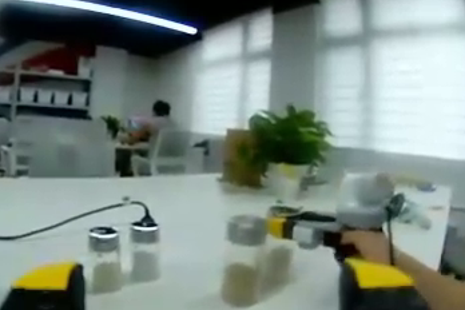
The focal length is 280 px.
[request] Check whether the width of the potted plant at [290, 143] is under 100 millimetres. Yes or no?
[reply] no
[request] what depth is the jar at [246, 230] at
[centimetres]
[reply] 34.0 centimetres
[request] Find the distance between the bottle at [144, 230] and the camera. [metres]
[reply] 0.390 metres
